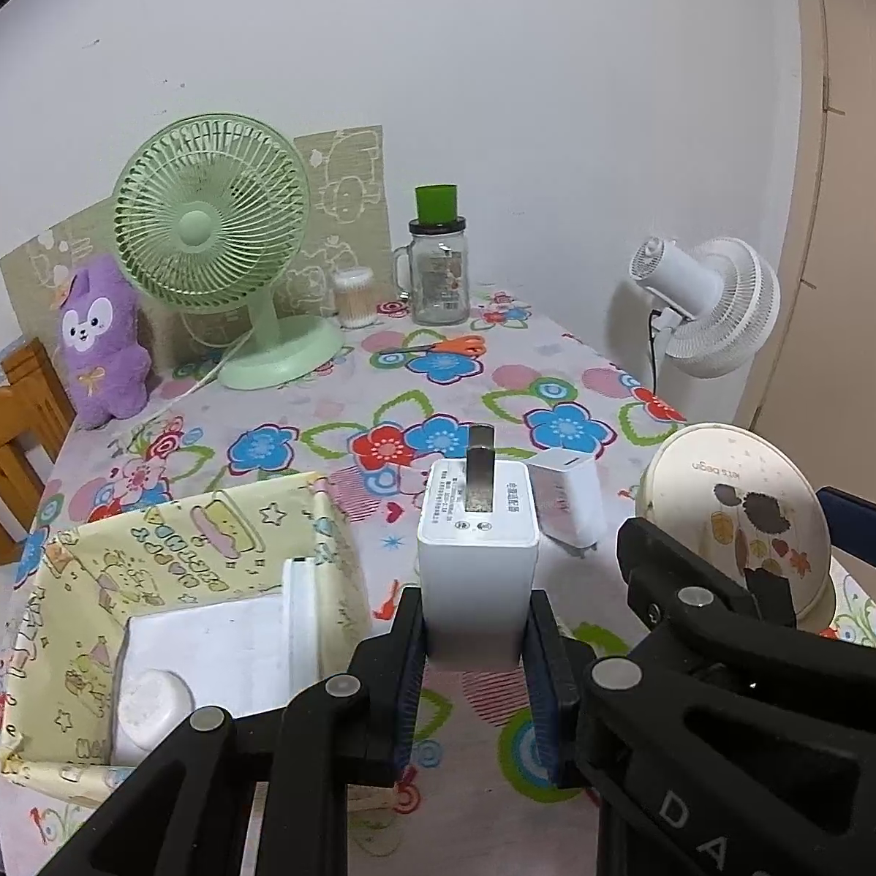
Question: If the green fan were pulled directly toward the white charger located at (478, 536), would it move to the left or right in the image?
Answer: right

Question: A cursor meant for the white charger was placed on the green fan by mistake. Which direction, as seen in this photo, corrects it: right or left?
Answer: right

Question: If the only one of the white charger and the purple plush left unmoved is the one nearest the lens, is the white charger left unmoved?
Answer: yes

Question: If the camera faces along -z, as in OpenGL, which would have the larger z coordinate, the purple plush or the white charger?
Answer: the white charger

